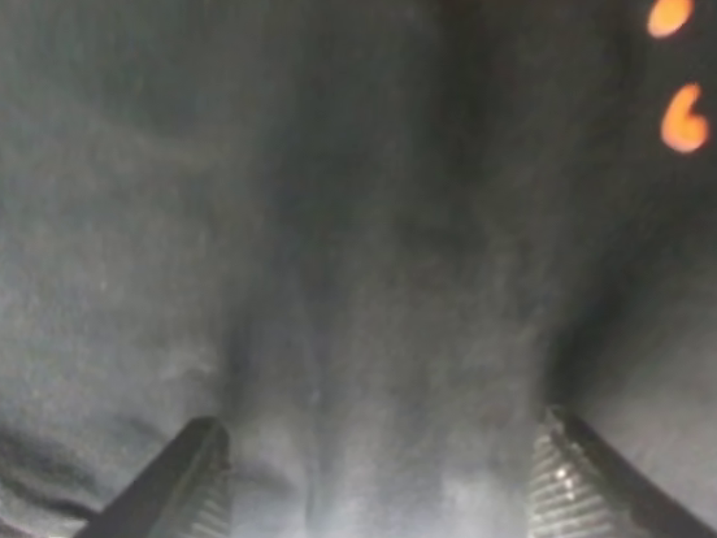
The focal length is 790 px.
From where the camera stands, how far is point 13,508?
14.2 centimetres

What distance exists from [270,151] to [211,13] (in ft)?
0.07

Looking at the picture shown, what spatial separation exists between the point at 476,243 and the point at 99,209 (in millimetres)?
56

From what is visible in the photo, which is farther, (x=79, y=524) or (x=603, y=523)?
(x=79, y=524)

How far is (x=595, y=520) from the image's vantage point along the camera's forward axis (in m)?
0.10

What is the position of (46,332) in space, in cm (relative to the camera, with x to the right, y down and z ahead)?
(-5.1, 1.0, 12.8)

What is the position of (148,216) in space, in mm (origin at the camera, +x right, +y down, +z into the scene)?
(-31, -8, 118)

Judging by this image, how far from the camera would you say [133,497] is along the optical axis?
0.315ft

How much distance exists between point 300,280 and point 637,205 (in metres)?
0.05

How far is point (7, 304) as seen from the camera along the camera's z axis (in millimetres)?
126

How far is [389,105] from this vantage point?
0.11m

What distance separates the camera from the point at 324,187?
11.4 centimetres

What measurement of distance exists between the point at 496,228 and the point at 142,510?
6.1 cm

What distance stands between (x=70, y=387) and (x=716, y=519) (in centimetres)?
11.0

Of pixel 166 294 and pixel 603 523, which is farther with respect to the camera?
pixel 166 294

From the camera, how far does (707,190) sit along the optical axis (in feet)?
0.36

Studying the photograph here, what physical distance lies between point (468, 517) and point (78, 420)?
0.07 m

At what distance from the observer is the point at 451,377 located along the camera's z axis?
0.414 ft

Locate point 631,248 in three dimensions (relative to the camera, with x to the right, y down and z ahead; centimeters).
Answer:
(3.9, -0.3, 11.5)

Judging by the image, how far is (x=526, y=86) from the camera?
10.5 cm

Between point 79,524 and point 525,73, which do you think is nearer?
point 525,73
